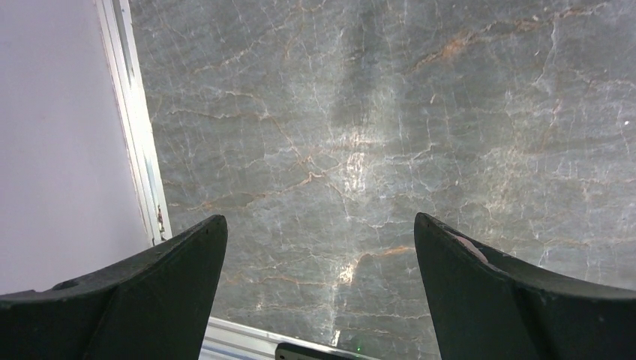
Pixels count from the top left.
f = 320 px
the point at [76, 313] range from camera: 2.3 in.
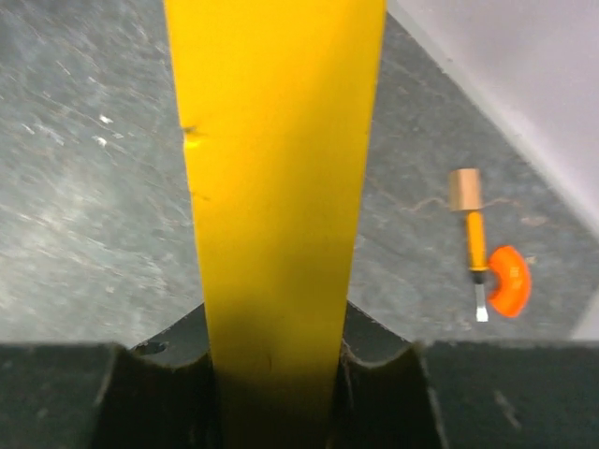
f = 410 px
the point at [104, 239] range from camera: 16.5 in.
